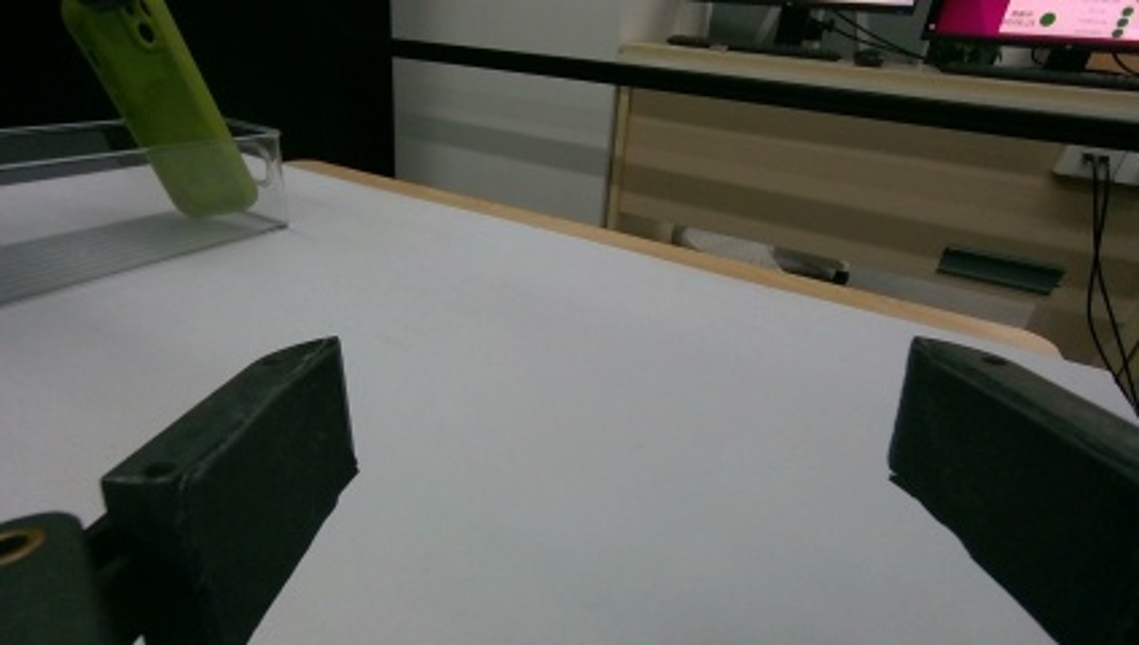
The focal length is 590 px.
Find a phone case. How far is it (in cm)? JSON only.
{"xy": [124, 30], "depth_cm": 37.9}
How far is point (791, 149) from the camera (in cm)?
133.1
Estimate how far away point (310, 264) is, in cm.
40.4
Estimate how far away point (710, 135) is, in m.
1.406
